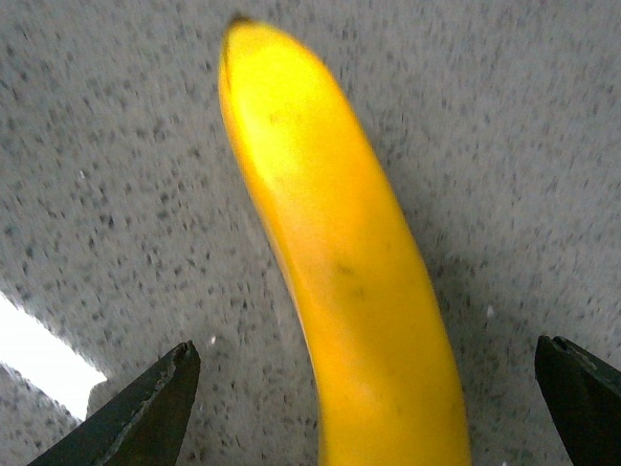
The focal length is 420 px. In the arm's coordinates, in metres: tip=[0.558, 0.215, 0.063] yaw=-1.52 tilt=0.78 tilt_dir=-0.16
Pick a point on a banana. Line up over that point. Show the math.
Banana: pixel (341, 293)
Where the gripper would land: (353, 349)
Error right in the image ~ -0.007 m
Error up in the image ~ 0.011 m
Image right, in the arm's axes = (cos(yaw), sin(yaw)) = (cos(-1.52), sin(-1.52)) = (0.051, -0.999)
Image up, in the arm's axes = (-sin(yaw), cos(yaw)) = (0.999, 0.051)
Move = error right * image right + error up * image up = -0.007 * (0.051, -0.999) + 0.011 * (0.999, 0.051) = (0.011, 0.008) m
New position = tip + move = (0.558, 0.215) + (0.011, 0.008) = (0.569, 0.223) m
Length of the move = sqrt(0.011**2 + 0.008**2) = 0.014 m
Lined up already (within 0.02 m)? 0.014 < 0.02, so yes
